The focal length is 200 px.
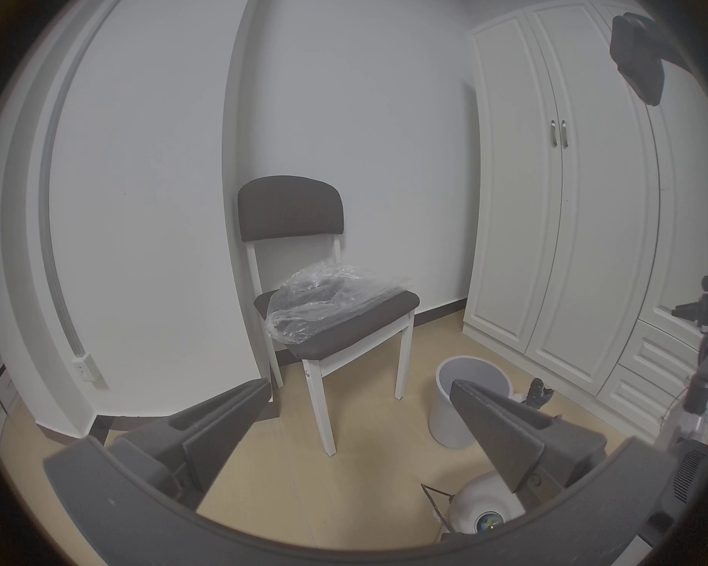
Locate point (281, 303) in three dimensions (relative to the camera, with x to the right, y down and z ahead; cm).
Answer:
(-16.6, 4.7, 43.5)

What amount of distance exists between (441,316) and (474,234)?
2.023ft

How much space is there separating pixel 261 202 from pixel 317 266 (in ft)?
0.866

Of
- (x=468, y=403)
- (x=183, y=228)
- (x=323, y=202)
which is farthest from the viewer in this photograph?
(x=323, y=202)

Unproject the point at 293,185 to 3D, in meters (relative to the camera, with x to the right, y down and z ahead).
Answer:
(-0.202, -0.323, 0.605)

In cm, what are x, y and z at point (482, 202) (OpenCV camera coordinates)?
(63.3, -40.3, 83.1)

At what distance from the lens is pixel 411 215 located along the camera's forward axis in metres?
0.951

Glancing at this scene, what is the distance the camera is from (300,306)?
0.412 meters

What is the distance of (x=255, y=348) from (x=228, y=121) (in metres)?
0.668

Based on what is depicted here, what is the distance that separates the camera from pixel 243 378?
0.538 metres

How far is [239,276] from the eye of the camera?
52.7 centimetres

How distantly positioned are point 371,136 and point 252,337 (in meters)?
0.915

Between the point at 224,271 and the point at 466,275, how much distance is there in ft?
4.637

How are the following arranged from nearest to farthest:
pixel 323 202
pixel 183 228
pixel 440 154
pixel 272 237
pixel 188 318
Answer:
1. pixel 183 228
2. pixel 188 318
3. pixel 272 237
4. pixel 323 202
5. pixel 440 154

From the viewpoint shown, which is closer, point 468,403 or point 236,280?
point 468,403

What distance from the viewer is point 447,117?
0.856 meters

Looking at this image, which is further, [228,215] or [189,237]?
[228,215]

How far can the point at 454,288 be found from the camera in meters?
1.269

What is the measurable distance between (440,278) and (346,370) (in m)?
0.779

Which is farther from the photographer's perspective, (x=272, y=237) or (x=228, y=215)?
(x=272, y=237)

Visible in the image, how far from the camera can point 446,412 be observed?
1.465 ft

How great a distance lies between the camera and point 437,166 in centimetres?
92.6

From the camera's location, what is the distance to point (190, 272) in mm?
403
